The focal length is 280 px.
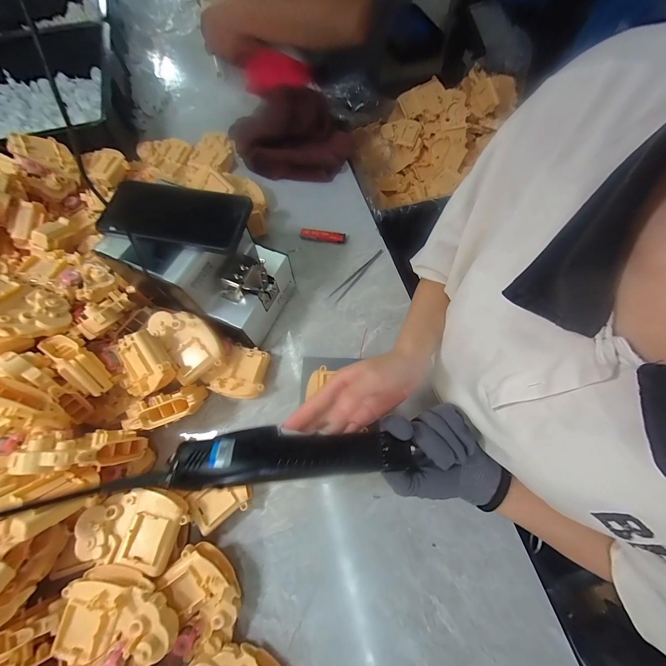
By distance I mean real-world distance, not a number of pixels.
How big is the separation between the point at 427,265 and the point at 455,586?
1.198 feet

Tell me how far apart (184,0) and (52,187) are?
2.464 feet

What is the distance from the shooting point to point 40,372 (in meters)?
0.295

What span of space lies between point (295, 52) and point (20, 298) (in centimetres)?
81.3

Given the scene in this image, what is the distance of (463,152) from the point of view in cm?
64.6

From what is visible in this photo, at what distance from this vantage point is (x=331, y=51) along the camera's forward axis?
2.515ft

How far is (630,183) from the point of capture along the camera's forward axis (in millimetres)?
153

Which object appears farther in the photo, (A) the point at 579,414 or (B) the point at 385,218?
(B) the point at 385,218

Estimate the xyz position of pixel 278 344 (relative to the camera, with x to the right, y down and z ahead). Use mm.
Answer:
(-82, 18, 431)

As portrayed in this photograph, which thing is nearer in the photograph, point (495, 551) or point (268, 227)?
point (495, 551)

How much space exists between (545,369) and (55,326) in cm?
49.0

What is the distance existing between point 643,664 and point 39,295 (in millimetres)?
728

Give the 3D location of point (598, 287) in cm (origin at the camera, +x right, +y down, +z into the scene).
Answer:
(15.0, -2.5, 16.0)

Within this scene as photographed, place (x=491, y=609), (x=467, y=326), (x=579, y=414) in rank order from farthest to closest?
(x=491, y=609) > (x=467, y=326) > (x=579, y=414)

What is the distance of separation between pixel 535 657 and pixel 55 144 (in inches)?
36.63

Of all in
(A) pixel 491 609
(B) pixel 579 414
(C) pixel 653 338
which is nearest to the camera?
(C) pixel 653 338

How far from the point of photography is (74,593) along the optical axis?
0.840 feet

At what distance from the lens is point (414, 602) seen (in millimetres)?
310

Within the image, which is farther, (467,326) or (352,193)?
(352,193)

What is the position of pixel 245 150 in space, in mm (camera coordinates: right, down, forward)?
(-162, -337, 525)

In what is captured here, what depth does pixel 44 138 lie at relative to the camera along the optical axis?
455mm

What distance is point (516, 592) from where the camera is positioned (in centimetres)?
31.2

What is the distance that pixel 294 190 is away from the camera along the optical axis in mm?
552
